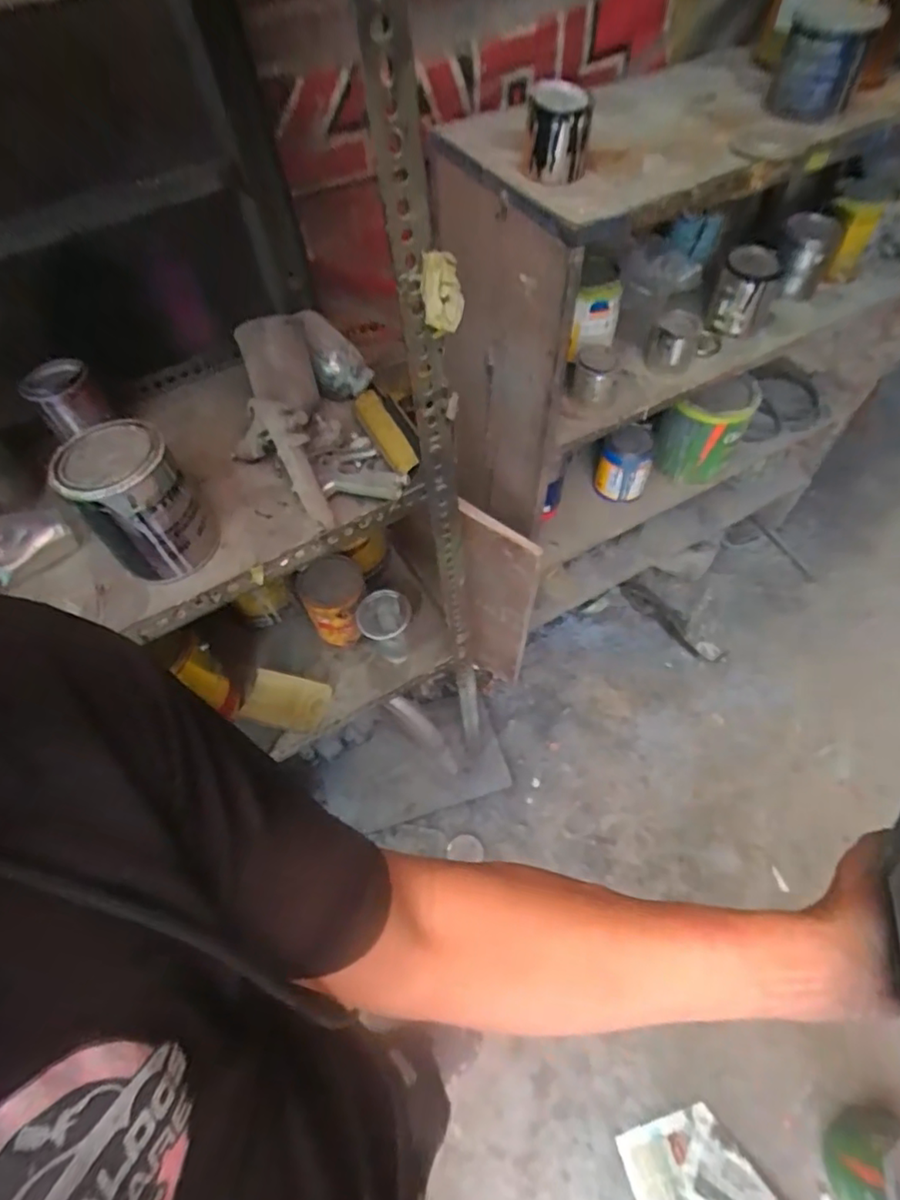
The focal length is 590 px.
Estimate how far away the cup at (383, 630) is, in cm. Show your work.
Edges: (392, 589), (392, 663)
Physical size ~ 12.2 cm
Apparent size = 663 - 589 = 74 px
Depth = focal length * physical size / apparent size = 590 * 12.2 / 74 = 97.3 cm
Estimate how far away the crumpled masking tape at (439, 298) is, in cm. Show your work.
Edges: (435, 249), (449, 334)
Physical size ~ 6.9 cm
Apparent size = sqrt((449 - 435)**2 + (334 - 249)**2) = 86 px
Depth = focal length * physical size / apparent size = 590 * 6.9 / 86 = 47.3 cm
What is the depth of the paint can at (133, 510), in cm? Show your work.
Edges: (86, 429), (185, 578)
Physical size ~ 18.3 cm
Apparent size = sqrt((185 - 86)**2 + (578 - 429)**2) = 179 px
Depth = focal length * physical size / apparent size = 590 * 18.3 / 179 = 60.3 cm
